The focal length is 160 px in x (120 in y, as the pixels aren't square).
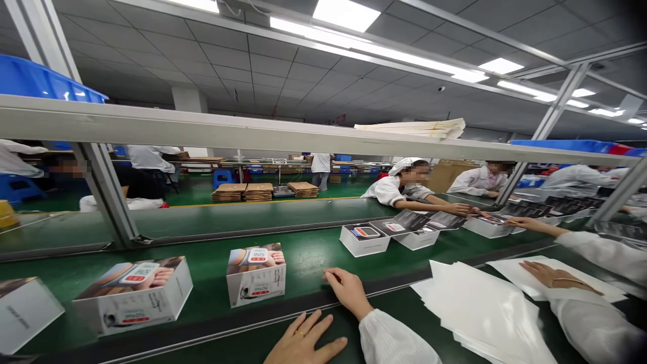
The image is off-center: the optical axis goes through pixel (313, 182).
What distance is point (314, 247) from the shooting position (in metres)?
0.607

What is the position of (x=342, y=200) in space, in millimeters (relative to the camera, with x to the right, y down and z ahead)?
(209, 169, 1152)

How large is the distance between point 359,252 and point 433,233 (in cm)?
32.2

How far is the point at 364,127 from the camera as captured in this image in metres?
0.436

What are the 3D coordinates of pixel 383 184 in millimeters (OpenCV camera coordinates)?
(521, 18, 1183)

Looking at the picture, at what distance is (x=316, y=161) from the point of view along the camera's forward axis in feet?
11.267

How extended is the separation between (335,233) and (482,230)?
748 mm

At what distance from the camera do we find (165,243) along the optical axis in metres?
0.548

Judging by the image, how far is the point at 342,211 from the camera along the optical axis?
1.146 meters

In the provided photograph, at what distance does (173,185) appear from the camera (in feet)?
11.588

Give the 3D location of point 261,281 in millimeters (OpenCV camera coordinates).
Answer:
(-115, 291, 354)

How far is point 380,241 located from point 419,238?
16.6 cm

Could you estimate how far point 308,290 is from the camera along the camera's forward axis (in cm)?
43.9

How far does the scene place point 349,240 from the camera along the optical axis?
0.576 m

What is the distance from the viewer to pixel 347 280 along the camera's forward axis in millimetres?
378
